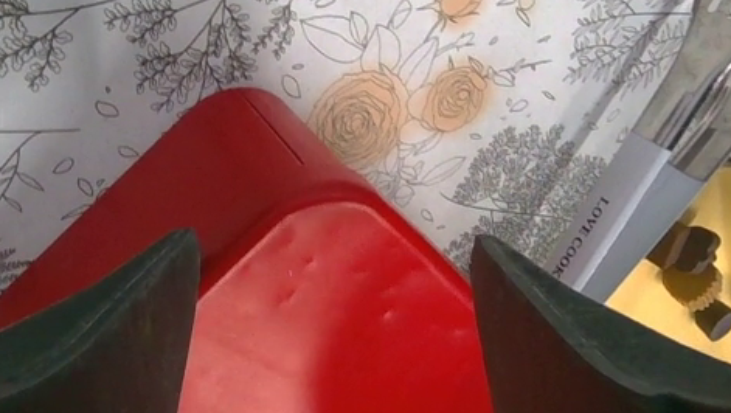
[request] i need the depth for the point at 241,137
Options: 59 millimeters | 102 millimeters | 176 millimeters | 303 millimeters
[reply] 176 millimeters
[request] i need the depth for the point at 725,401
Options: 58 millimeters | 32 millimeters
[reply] 58 millimeters
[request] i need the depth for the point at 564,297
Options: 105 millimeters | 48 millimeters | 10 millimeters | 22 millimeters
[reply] 105 millimeters
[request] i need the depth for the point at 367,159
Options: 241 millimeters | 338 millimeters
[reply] 241 millimeters
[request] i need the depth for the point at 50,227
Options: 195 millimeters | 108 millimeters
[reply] 195 millimeters
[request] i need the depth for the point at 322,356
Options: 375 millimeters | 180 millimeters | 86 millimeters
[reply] 180 millimeters
